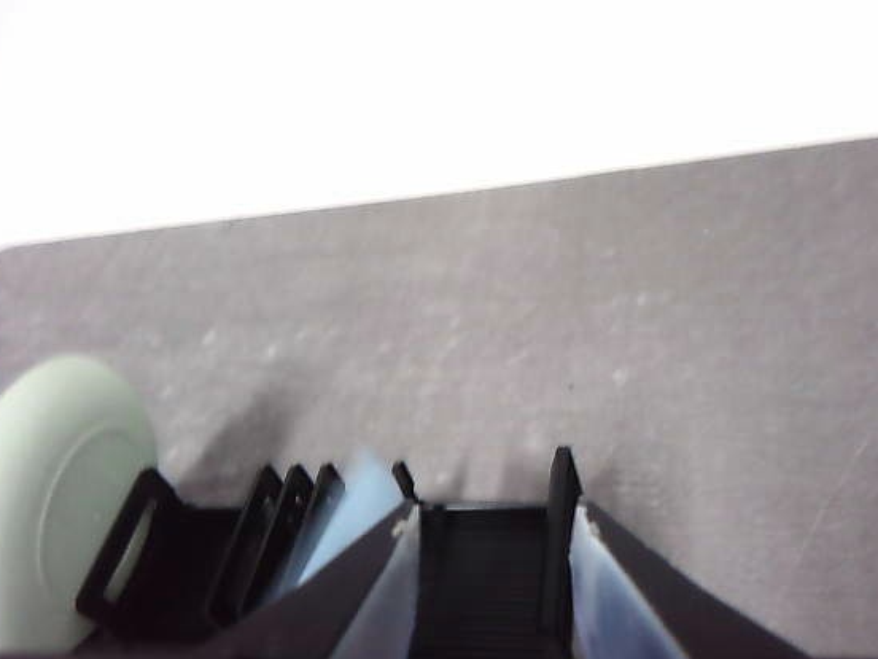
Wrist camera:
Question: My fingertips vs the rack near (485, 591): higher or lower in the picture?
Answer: higher

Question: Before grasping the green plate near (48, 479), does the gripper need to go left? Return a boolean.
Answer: true

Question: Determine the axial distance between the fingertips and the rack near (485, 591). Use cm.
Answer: 27cm

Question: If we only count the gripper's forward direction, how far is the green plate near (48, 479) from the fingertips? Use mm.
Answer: 243mm

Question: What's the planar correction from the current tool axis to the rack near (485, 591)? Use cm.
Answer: 1cm left / 22cm down

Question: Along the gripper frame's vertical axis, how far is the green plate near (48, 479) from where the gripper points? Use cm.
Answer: 13cm down

